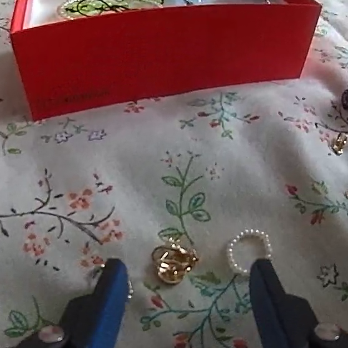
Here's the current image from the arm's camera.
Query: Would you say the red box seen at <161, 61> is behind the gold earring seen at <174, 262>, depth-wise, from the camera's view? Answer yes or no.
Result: yes
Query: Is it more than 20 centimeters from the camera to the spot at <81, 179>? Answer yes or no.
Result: no
